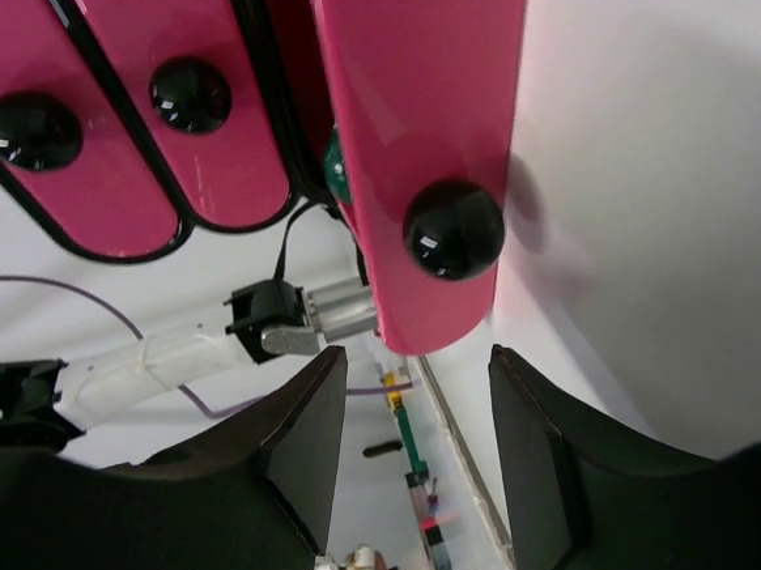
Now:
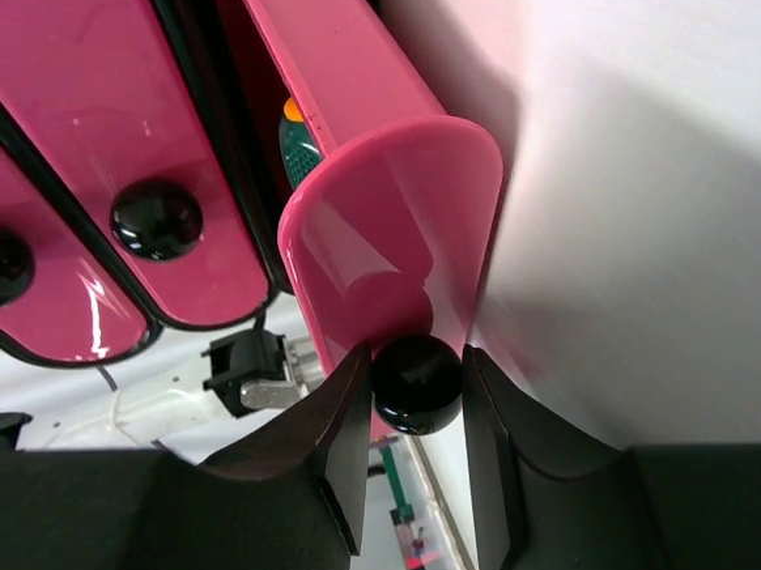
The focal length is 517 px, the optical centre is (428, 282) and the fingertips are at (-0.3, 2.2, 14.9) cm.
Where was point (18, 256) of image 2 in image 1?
[68, 126]
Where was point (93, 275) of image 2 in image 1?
[130, 159]
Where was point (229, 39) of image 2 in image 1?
out of view
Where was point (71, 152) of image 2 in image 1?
[117, 28]
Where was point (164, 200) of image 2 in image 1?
[197, 75]
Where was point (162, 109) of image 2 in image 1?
out of view
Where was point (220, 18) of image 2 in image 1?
out of view
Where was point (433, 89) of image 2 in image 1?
out of view
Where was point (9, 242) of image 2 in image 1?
[60, 110]
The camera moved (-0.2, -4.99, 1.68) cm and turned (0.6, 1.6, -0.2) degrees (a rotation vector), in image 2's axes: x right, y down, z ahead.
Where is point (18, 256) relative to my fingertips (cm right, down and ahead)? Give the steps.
In image 1: (68, 126)
Lens distortion: small
Without the rotation = (68, 126) rotated by (-0.6, -1.6, 0.2) degrees = (48, 128)
Parallax in y = 128 - 256 = -128 px
Pixels from centre = 128 - 282 = -154 px
Depth = (focal length × move down - pixels from centre × move ahead) / parallax = (517 × (-4.99) - (-154) × 1.68) / (-128) = (-2579.83 - (-258.72)) / (-128) = -2321.11 / (-128) = 18.1 cm
Right of the camera ≈ -14.6 cm
Down from the camera ≈ -0.9 cm
From the fingertips = (right, down, depth) - fingertips = (-14.6, -0.9, 18.1) - (-0.3, 2.2, 14.9) = (-14.3, -3.1, 3.2) cm
Would closing now pinch that exact spot? no
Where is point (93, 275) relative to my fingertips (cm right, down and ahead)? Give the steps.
In image 1: (130, 159)
Lens distortion: small
Without the rotation = (130, 159) rotated by (-0.6, -1.6, 0.2) degrees = (112, 162)
Parallax in y = 162 - 275 = -113 px
Pixels from centre = 162 - 282 = -120 px
Depth = (focal length × move down - pixels from centre × move ahead) / parallax = (517 × (-4.99) - (-120) × 1.68) / (-113) = (-2579.83 - (-201.6)) / (-113) = -2378.23 / (-113) = 21.0 cm
Right of the camera ≈ -13.8 cm
Down from the camera ≈ -0.3 cm
From the fingertips = (right, down, depth) - fingertips = (-13.8, -0.3, 21.0) - (-0.3, 2.2, 14.9) = (-13.5, -2.5, 6.1) cm
Would closing now pinch that exact spot? no
